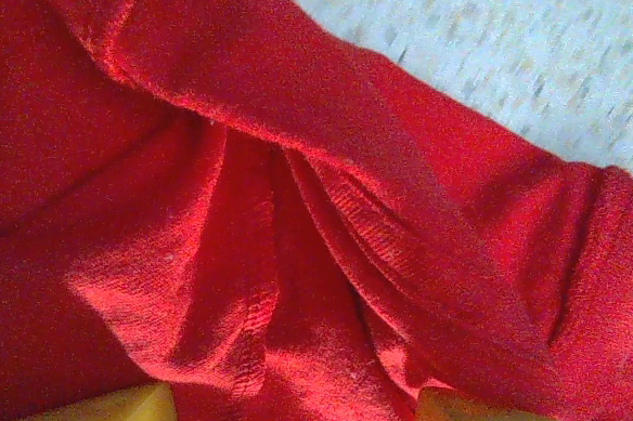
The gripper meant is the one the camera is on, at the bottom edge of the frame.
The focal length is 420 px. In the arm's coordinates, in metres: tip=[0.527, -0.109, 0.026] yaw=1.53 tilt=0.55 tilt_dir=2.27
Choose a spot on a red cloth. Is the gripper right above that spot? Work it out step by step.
Red cloth: at (203, 196)
Going straight down, the gripper lands at: (281, 396)
Gap right in the image ≈ -0.018 m
Gap up in the image ≈ 0.046 m
Image right, in the arm's axes = (cos(yaw), sin(yaw)) = (cos(1.53), sin(1.53)) = (0.041, 0.999)
Image up, in the arm's axes = (-sin(yaw), cos(yaw)) = (-0.999, 0.041)
Move = gap right × image right + gap up × image up = -0.018 × (0.041, 0.999) + 0.046 × (-0.999, 0.041) = (-0.047, -0.016) m
Goal = tip + move = (0.527, -0.109) + (-0.047, -0.016) = (0.480, -0.125) m
Length of the move = √((-0.047)² + (-0.016)²) = 0.050 m
Lined up (within 0.02 m)? 0.050 ≥ 0.02, so no
